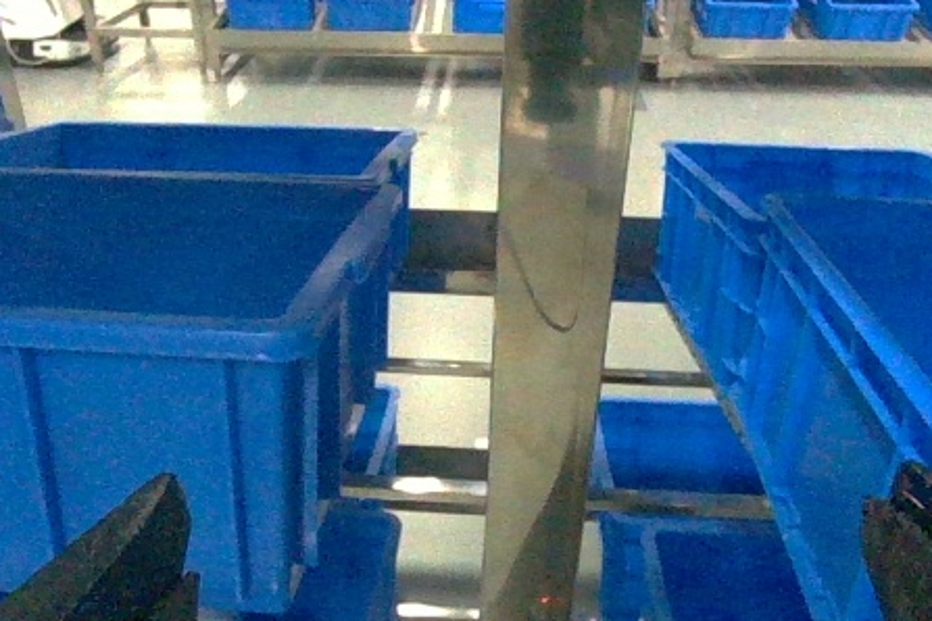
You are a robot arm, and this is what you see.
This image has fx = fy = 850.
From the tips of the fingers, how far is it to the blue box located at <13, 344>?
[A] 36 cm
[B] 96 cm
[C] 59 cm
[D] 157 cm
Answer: A
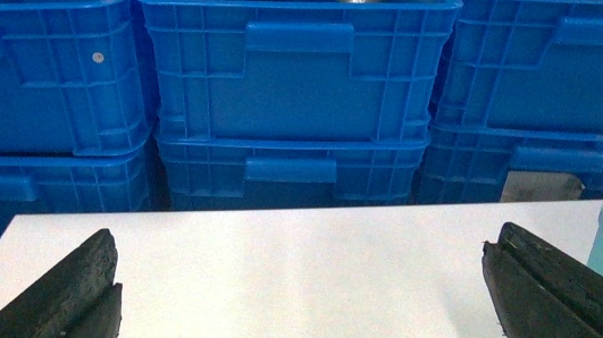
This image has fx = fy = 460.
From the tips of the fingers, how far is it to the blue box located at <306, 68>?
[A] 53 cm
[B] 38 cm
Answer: B
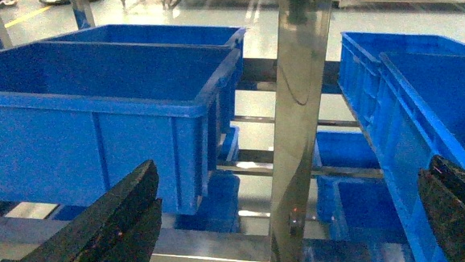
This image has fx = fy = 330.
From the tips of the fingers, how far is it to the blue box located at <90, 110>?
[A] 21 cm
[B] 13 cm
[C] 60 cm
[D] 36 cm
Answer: D
